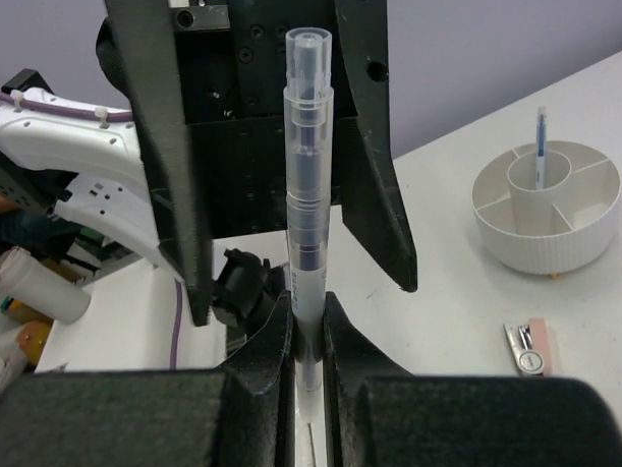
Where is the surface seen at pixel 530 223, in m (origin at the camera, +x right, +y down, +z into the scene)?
(0.251, -0.012, 0.452)

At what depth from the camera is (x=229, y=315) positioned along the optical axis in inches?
20.67

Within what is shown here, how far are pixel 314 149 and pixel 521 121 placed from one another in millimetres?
664

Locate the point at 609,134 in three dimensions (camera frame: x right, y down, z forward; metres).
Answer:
(0.418, -0.138, 0.552)

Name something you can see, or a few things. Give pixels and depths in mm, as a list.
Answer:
- white cup (535, 245): 414 mm
- blue pen (541, 143): 429 mm

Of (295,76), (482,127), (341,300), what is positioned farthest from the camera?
(482,127)

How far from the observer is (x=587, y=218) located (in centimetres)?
45.2

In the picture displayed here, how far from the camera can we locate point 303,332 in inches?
4.91

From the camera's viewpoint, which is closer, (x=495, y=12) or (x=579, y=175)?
(x=579, y=175)

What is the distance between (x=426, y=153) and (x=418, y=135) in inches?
2.74

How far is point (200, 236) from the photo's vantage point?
12.1 cm

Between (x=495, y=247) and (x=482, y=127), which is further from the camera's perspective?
(x=482, y=127)

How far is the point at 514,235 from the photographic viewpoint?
0.42 metres

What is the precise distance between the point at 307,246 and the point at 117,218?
39.2cm

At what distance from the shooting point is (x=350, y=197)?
6.23 inches

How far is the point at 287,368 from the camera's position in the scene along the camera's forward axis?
0.08 metres

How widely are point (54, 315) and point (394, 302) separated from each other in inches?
29.03

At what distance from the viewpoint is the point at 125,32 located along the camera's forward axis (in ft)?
0.39
